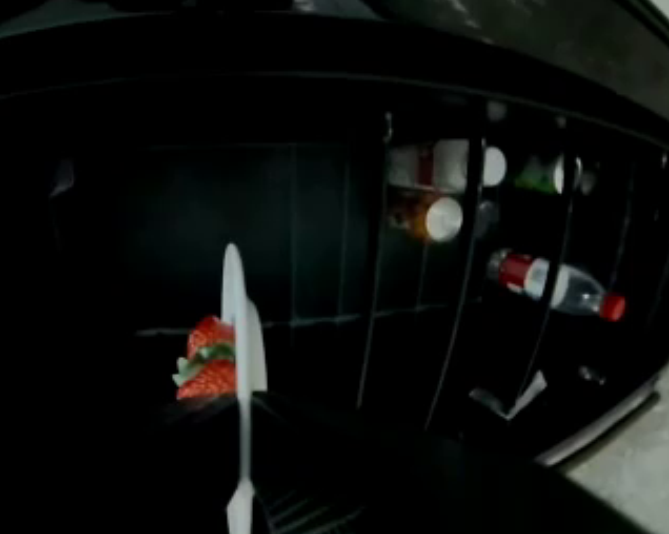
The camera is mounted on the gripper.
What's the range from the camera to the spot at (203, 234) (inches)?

14.9 inches

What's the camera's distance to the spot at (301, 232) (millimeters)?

406 millimeters

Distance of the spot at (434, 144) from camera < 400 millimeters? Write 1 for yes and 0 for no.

1

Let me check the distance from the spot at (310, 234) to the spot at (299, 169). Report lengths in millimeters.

85 millimeters

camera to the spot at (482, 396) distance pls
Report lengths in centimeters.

37.8 centimeters

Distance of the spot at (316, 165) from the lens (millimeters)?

383 millimeters

